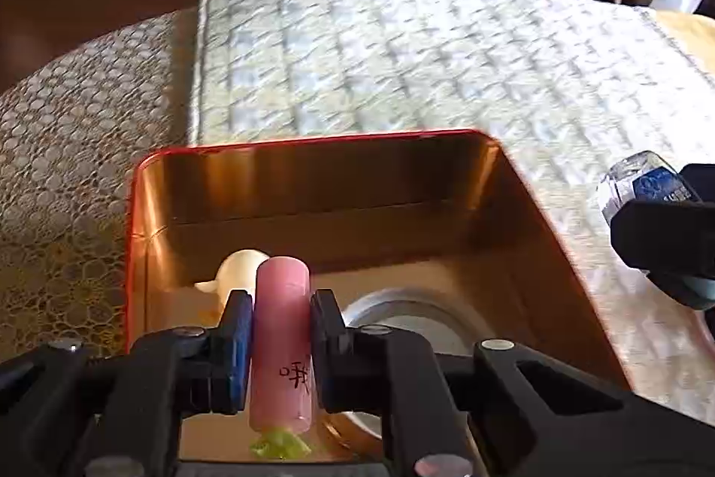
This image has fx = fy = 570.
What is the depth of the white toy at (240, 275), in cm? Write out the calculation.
Actual span ≈ 2.9 cm
Edge pixels: (216, 298), (265, 254)
Span in the image = √((265 - 216)² + (298 - 254)²) = 66 px
Depth = focal length × actual span / span in the image = 570 × 2.9 / 66 = 25.0 cm
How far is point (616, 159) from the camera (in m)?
0.36
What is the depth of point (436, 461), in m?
0.06
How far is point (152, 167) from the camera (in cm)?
25.4
